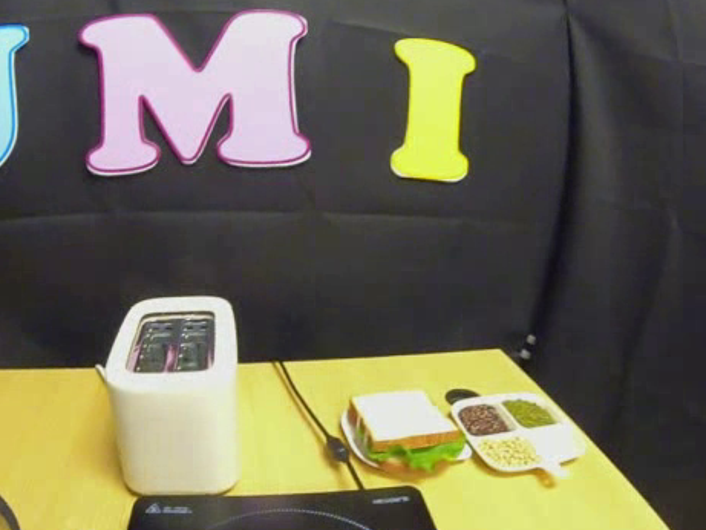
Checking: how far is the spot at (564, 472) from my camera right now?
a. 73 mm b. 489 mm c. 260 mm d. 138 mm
b.
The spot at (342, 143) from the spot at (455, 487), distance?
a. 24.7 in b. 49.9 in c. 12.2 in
a.
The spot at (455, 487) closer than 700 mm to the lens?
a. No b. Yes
b.
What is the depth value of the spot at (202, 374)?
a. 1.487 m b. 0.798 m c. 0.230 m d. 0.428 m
d.
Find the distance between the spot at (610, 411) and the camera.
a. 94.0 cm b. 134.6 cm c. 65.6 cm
a.
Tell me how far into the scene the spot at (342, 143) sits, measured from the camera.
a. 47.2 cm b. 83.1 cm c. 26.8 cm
b.
